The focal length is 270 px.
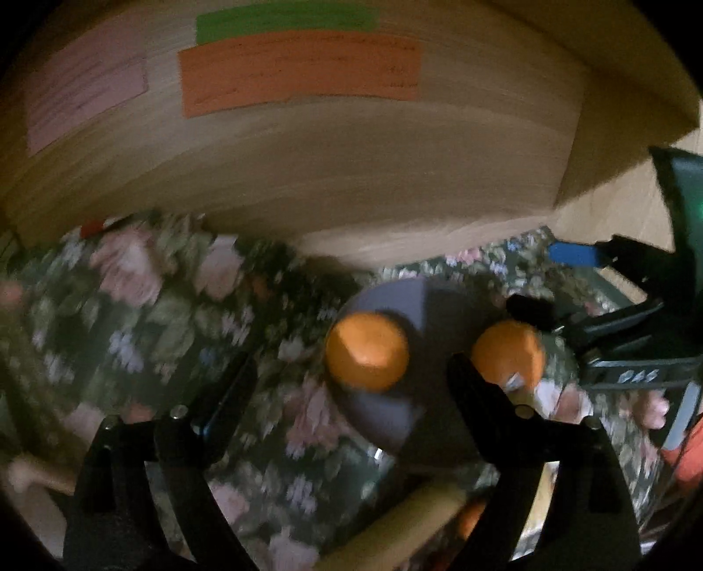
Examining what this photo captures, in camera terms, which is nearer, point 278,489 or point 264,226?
point 278,489

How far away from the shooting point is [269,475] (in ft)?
0.480

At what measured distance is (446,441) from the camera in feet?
0.544

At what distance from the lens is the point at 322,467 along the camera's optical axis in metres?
0.157

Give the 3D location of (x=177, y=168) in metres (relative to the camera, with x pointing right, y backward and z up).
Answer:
(-0.140, -0.175, 0.097)

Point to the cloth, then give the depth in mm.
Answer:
(154, 316), 125 mm

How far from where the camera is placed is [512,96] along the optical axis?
204 millimetres

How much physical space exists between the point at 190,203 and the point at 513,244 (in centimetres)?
42.9

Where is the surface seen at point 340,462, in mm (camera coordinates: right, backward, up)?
(-6, -160, -122)

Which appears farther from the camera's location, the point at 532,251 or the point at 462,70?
the point at 532,251

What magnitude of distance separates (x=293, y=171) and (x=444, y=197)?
6.59 inches

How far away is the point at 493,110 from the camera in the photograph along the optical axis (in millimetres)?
214

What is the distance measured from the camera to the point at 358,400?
0.612 feet

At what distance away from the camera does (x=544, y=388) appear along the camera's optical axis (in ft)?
0.650

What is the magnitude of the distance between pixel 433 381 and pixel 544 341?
0.506 feet

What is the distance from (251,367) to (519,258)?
15.25 inches

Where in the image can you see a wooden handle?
(396,531)

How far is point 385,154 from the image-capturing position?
228 mm

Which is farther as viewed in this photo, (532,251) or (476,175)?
(532,251)

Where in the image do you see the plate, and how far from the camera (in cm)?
(386, 294), 25.9 cm
